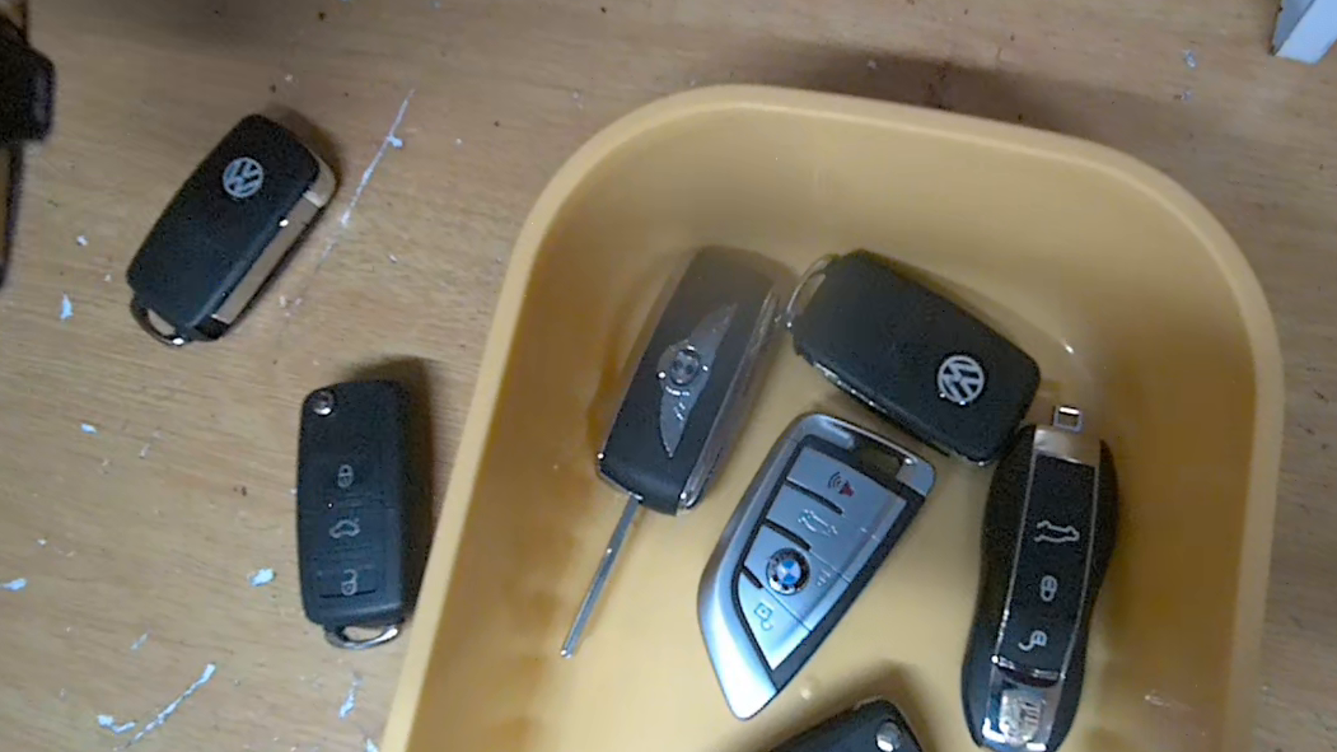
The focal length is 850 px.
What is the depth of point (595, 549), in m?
0.24
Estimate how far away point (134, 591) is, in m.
0.25
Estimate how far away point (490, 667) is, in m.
0.20
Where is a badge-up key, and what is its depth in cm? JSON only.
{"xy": [229, 225], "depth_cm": 25.4}
